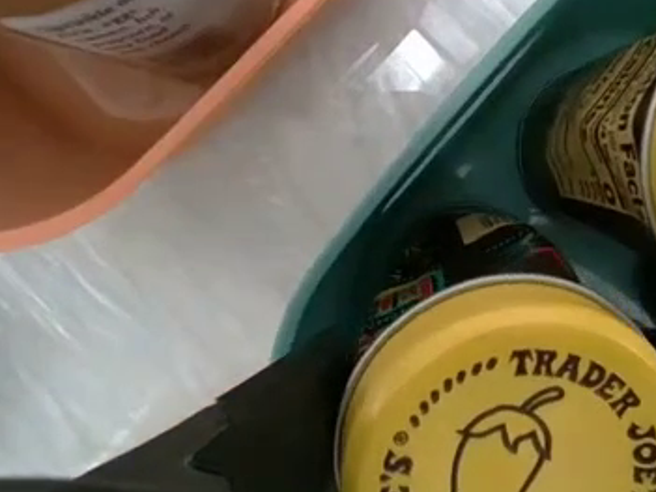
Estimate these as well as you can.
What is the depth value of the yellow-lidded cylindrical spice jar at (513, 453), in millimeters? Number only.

74

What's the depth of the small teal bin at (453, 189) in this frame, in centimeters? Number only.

18.3

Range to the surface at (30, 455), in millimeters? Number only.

207

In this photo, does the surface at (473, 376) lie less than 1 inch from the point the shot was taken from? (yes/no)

no

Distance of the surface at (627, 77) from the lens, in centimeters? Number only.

10.2

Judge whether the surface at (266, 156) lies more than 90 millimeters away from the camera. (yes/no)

yes

